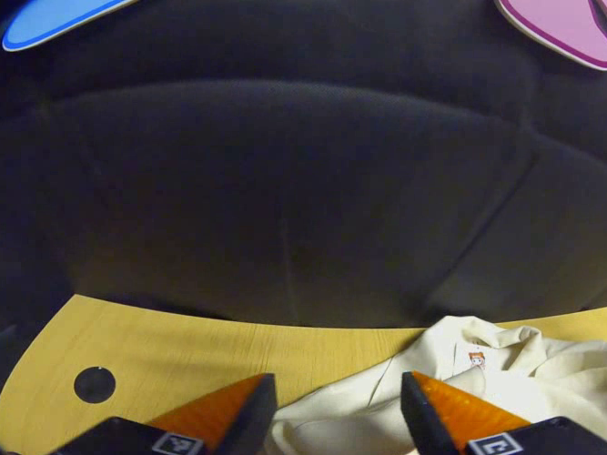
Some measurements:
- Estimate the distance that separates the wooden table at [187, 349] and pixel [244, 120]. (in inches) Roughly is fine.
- 10 in
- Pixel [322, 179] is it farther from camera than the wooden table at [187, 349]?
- No
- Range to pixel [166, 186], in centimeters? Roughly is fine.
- 19 cm
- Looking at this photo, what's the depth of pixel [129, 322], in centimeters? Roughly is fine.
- 29 cm
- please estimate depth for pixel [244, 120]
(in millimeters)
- 160 mm
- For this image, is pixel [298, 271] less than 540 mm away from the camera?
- Yes
